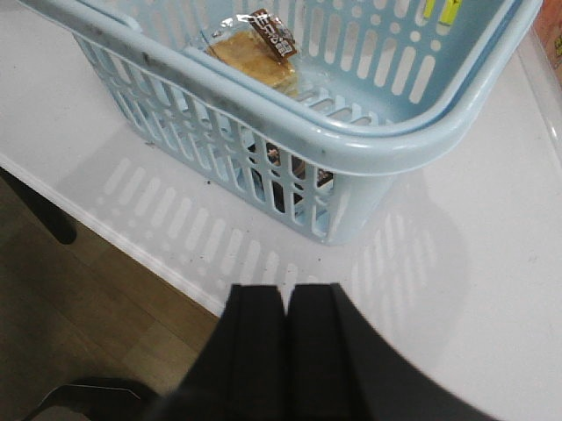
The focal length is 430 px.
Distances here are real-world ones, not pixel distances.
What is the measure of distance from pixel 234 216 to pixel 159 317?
34.74 inches

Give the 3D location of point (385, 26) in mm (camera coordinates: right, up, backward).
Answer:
(92, 150, -377)

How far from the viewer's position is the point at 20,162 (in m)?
0.419

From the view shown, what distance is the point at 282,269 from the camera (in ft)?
1.186

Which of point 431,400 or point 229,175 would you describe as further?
point 229,175

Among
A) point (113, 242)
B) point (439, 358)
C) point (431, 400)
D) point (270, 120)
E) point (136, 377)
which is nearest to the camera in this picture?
point (431, 400)

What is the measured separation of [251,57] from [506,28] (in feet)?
0.775

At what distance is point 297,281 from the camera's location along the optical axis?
35.7 cm

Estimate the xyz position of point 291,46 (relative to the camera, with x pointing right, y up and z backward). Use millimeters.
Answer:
(12, 142, -398)

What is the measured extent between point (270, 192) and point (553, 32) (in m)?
0.365

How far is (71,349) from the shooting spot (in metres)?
1.126

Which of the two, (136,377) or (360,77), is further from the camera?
(136,377)

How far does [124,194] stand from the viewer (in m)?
0.399

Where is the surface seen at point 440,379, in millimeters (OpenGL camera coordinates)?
(118, -131, -319)

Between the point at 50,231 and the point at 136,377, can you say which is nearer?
the point at 136,377

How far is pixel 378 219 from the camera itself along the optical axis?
0.384m

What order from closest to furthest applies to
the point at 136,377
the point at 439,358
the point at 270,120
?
the point at 270,120 → the point at 439,358 → the point at 136,377

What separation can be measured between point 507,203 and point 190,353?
93.7cm

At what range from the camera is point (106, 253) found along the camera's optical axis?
1254 millimetres

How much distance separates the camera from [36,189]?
0.406m

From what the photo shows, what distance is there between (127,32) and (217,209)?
0.621 feet

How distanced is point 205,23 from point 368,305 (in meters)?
0.334

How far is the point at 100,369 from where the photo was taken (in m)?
1.102
